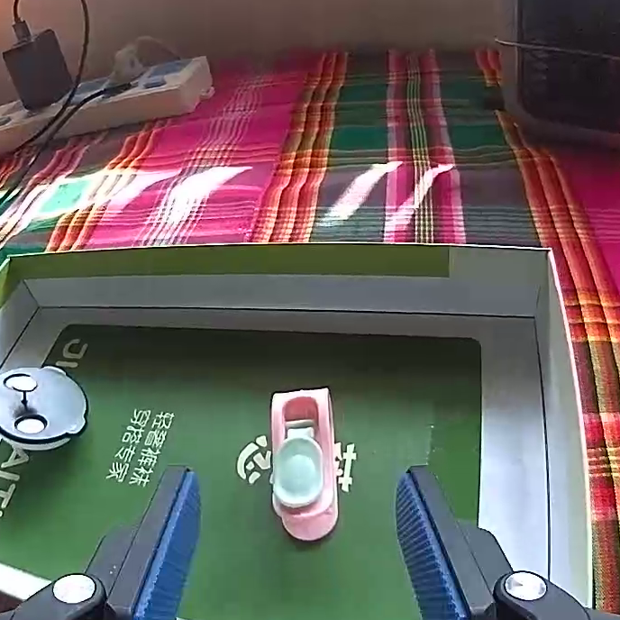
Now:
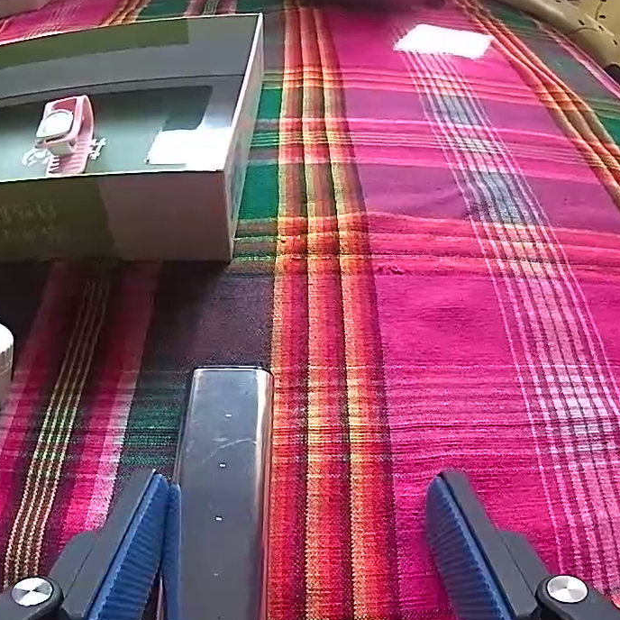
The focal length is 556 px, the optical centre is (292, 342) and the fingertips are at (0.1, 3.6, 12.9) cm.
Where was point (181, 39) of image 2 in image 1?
[438, 270]
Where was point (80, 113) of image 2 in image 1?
[326, 438]
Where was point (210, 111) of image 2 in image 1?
[488, 399]
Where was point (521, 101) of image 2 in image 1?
out of view
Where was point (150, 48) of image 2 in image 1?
[394, 276]
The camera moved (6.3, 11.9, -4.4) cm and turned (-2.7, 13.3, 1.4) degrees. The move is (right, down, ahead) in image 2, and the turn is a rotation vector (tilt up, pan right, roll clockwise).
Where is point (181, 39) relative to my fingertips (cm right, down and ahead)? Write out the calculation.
Same point in image 1: (438, 270)
Lens distortion: too large to triangulate
Depth by eye ≈ 25.0 cm
Right of the camera ≈ -5.7 cm
Down from the camera ≈ -15.5 cm
Offset = (right, down, depth) − fingertips = (-5.7, -15.5, 25.0) − (0.1, 3.6, 12.9) = (-5.8, -19.1, 12.1) cm
Would the fingertips close on that exact spot? no
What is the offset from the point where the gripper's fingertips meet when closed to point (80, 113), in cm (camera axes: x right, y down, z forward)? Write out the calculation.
Same point in image 1: (326, 438)
Lens distortion: too large to triangulate
Depth by eye ≈ 21.0 cm
Right of the camera ≈ -9.0 cm
Down from the camera ≈ -9.8 cm
Offset = (right, down, depth) − fingertips = (-9.0, -9.8, 21.0) − (0.1, 3.6, 12.9) = (-9.1, -13.4, 8.1) cm
Would the fingertips close on that exact spot? no
